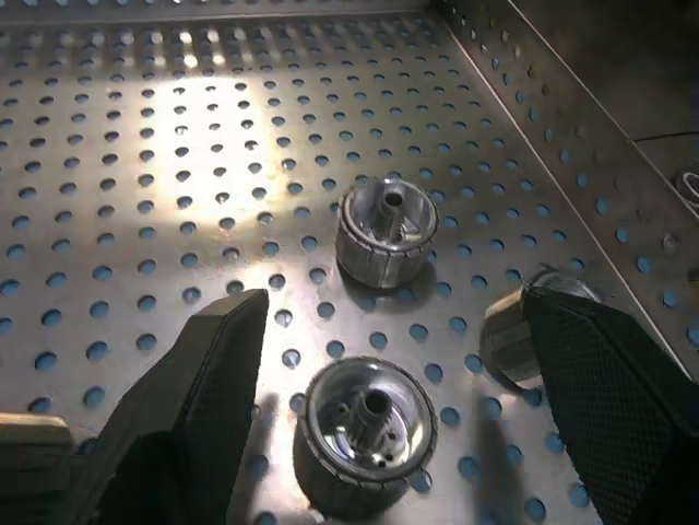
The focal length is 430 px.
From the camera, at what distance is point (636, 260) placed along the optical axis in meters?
0.167

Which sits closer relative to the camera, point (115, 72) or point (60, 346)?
point (60, 346)

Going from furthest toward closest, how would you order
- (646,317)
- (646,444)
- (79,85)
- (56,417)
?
(79,85), (646,317), (56,417), (646,444)

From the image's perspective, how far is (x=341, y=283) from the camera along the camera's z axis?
0.512 feet

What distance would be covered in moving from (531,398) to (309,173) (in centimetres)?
12.2

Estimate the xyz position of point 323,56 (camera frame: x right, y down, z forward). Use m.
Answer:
(-0.014, -0.113, 0.233)

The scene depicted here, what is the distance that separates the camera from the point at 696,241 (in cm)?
15.0

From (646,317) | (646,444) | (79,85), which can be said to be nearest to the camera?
(646,444)

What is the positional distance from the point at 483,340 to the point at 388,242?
0.152ft

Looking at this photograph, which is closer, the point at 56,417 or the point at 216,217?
the point at 56,417

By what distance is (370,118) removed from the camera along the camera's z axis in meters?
0.209

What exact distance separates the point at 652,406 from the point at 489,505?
7.3cm

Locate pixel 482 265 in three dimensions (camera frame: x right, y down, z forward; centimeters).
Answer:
(5.1, 0.0, 16.4)

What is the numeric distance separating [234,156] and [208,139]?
0.017 metres

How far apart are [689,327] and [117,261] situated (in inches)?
8.19

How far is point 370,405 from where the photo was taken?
107mm

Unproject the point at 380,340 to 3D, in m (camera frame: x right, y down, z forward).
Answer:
(0.011, 0.026, 0.145)

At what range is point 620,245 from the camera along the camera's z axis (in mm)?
172

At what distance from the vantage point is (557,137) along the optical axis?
198 millimetres

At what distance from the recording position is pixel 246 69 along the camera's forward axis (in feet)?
0.736

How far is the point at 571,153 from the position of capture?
19.2 cm

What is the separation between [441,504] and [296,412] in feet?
0.158

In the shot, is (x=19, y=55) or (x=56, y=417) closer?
(x=56, y=417)
